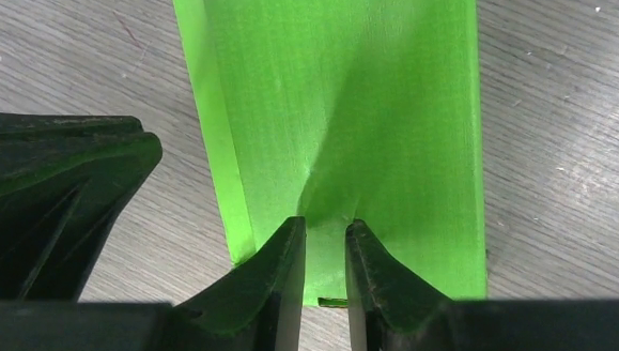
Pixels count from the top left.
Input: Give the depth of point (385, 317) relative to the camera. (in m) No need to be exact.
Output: Its depth is about 0.07 metres.
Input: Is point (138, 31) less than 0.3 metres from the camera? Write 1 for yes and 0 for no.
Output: 1
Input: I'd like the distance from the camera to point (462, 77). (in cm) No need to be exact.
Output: Roughly 12 centimetres.
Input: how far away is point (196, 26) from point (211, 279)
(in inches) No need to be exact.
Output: approx 4 inches
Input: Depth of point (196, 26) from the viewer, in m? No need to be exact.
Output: 0.17 metres.
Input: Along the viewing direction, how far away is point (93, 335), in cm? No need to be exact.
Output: I'd estimate 3 centimetres.
